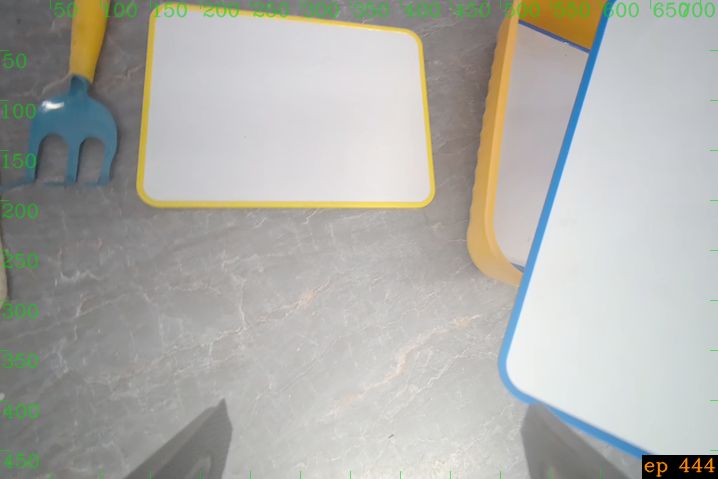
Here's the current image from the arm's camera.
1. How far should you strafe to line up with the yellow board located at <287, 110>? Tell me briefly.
3.4 inches to the left, approximately.
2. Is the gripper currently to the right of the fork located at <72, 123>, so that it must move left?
Yep
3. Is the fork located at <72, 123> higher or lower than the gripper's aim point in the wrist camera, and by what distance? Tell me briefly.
Just 2.5 inches up.
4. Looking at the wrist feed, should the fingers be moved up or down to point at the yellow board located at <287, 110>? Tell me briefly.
Shift up, then it points at the yellow board located at <287, 110>.
